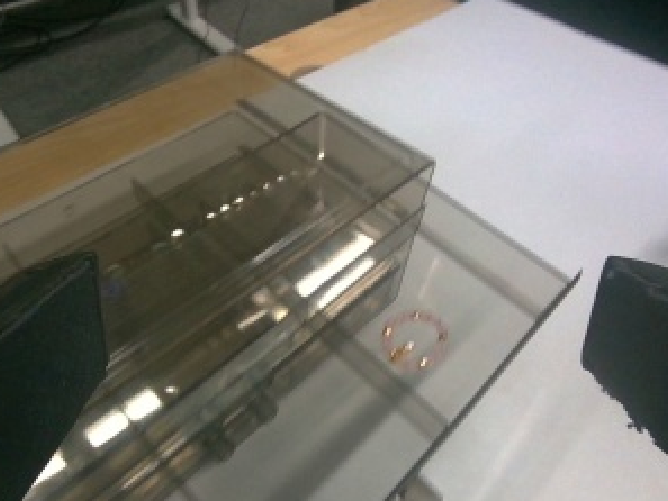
The z-distance from the camera to the spot at pixel (x=615, y=198) is 14.3 inches.
The spot at pixel (x=410, y=70) sits 17.7 inches from the camera.
The spot at pixel (x=468, y=326) is at a depth of 11.1 inches.
From the lens, the spot at pixel (x=455, y=133) is about 15.6 inches away.
Taking the spot at pixel (x=342, y=497) as the reference, the spot at pixel (x=428, y=28) is farther away by 11.3 inches.
The camera is separated from the spot at pixel (x=181, y=46) by 64.0 inches.
The 3D distance between the spot at pixel (x=455, y=133) and the spot at pixel (x=428, y=28) comes to 6.8 inches.
